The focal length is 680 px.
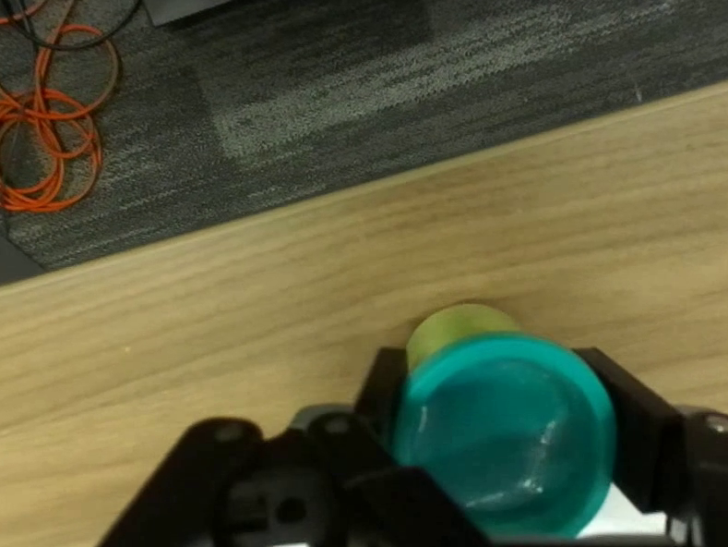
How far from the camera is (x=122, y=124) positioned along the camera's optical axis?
4.119ft

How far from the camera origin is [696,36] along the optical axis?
1196 millimetres

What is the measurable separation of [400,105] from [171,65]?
0.42 meters

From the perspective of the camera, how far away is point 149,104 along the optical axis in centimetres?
124.6

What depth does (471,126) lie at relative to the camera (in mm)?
1244

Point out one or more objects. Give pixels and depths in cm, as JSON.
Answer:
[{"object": "teal lid", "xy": [509, 431], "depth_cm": 15.8}]

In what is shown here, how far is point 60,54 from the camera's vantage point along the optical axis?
122.8 cm

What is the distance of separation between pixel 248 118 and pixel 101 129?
275 millimetres

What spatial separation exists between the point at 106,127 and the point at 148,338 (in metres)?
1.17

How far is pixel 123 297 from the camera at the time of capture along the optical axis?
202mm

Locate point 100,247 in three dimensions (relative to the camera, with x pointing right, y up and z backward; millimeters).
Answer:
(-511, 50, -1312)

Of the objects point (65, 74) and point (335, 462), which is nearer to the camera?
point (335, 462)

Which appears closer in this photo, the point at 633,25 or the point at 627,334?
the point at 627,334

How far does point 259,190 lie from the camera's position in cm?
128.2

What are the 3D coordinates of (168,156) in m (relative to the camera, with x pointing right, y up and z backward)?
(-0.365, 0.217, -1.268)

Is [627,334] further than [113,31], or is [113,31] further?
[113,31]

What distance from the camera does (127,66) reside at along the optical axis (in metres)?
1.23

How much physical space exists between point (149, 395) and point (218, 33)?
1.12 meters
